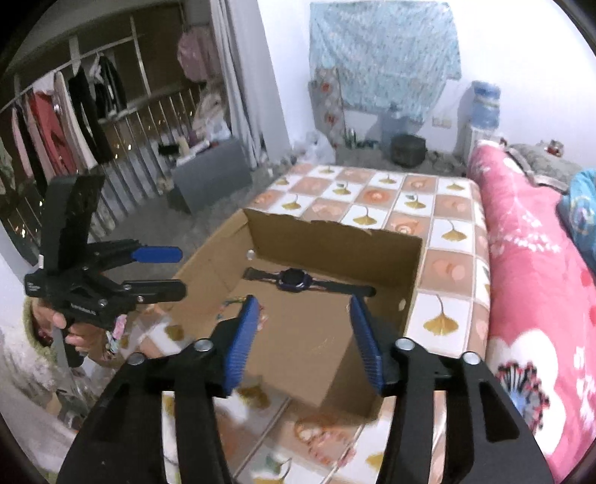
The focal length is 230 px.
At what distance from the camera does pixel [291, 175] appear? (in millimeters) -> 701 millimeters
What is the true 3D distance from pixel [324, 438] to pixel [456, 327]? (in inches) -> 8.8 inches
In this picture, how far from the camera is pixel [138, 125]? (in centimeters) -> 186.8 centimeters
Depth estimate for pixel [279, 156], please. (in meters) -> 1.975 meters
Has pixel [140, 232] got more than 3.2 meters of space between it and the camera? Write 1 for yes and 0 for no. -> 0
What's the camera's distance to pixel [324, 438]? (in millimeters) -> 196 millimeters
